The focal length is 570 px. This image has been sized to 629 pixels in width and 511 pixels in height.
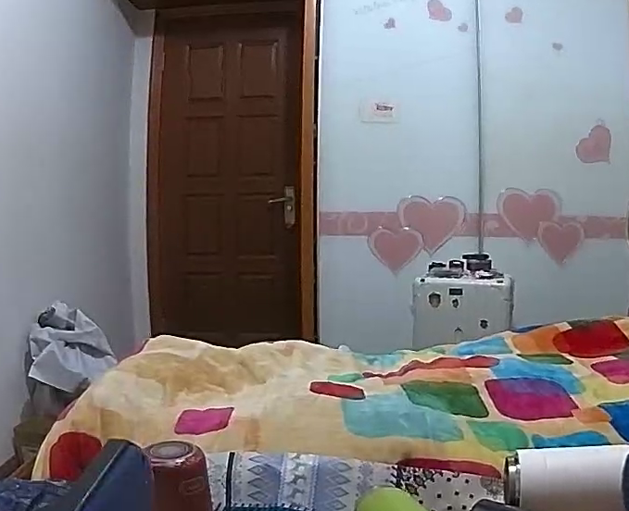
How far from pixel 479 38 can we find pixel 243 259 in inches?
63.37

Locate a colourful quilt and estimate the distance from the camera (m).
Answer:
[482,399], 0.942 m

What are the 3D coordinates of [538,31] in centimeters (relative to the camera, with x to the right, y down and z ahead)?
(96.1, -100.7, 224.6)

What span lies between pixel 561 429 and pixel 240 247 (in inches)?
90.96

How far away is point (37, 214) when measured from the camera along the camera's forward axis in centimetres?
198.6

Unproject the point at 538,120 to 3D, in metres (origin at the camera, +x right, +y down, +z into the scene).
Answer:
(0.950, -0.593, 2.275)

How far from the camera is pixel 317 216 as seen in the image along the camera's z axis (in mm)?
2382

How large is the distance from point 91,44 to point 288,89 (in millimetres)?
1062

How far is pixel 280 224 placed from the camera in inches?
116.58

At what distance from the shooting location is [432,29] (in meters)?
2.293

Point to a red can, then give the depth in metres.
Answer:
(183,510), 0.413 metres

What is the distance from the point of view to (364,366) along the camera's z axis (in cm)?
127.7

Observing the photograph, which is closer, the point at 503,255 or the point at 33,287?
the point at 33,287

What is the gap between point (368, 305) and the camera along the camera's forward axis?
2382 millimetres

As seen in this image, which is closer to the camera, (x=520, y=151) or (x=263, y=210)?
(x=520, y=151)

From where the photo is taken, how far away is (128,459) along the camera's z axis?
3.97 inches

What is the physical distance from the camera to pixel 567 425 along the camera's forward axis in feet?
2.805

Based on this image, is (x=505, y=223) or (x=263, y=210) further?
(x=263, y=210)

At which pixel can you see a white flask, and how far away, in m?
[570, 473], 0.461 m

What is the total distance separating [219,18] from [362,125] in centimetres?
121.4
